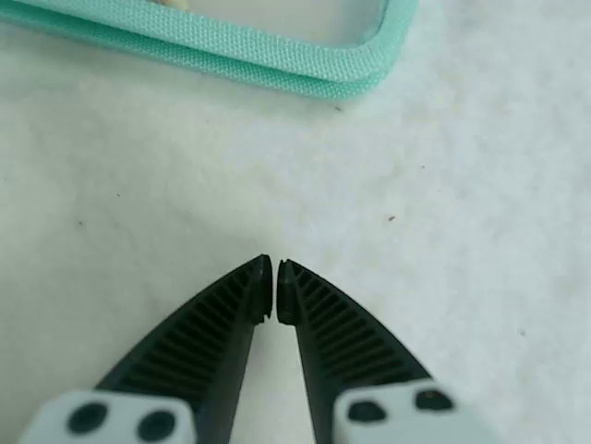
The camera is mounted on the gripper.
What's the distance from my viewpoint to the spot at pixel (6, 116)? Approx. 0.157 m.
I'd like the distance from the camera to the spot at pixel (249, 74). Approx. 0.157 m.
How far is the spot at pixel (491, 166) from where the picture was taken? Approx. 0.156 m.
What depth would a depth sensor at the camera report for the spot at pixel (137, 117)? Approx. 0.158 m.
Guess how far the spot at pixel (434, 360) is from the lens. Approx. 0.146 m.
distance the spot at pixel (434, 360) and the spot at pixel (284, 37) Approx. 0.126 m.
